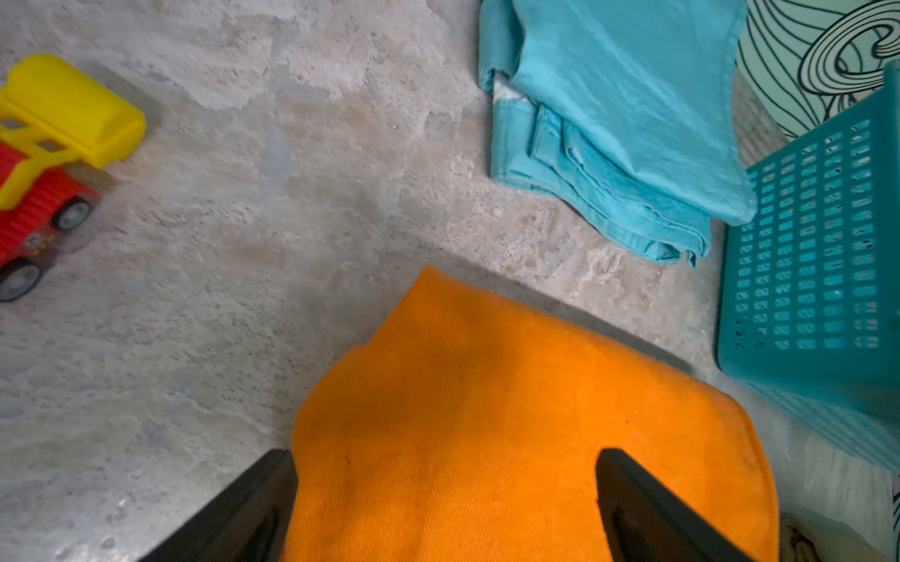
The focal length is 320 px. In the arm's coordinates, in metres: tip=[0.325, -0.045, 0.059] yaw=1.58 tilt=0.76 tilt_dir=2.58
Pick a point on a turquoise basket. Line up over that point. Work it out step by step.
Turquoise basket: at (811, 272)
Where the gripper would land: (411, 432)
Offset right in the picture ≈ 0.288 m
Offset up in the picture ≈ 0.073 m
Picture right, in the arm's axes = (cos(yaw), sin(yaw)) = (cos(1.58), sin(1.58)) = (-0.009, 1.000)
Picture up, in the arm's axes = (-sin(yaw), cos(yaw)) = (-1.000, -0.009)
Move = offset right * picture right + offset up * picture up = 0.288 * (-0.009, 1.000) + 0.073 * (-1.000, -0.009) = (-0.076, 0.287) m
Target = tip + move = (0.325, -0.045) + (-0.076, 0.287) = (0.249, 0.242) m
Distance to move = sqrt((-0.076)^2 + 0.287^2) = 0.297 m
Lined up before the move (within 0.02 m)? 0.297 >= 0.02, so no
